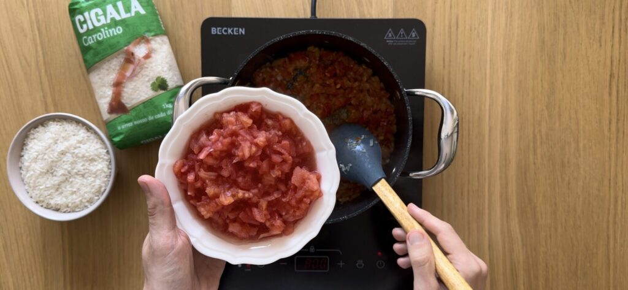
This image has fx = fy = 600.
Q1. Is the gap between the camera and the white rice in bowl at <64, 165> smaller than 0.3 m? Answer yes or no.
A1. No.

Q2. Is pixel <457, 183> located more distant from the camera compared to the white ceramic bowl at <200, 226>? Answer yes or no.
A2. Yes.

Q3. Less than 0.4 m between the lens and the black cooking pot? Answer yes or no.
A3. No.

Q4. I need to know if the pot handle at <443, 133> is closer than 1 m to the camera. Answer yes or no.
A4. Yes.

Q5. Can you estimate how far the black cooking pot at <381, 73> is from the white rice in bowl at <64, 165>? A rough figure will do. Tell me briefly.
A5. 0.40 m

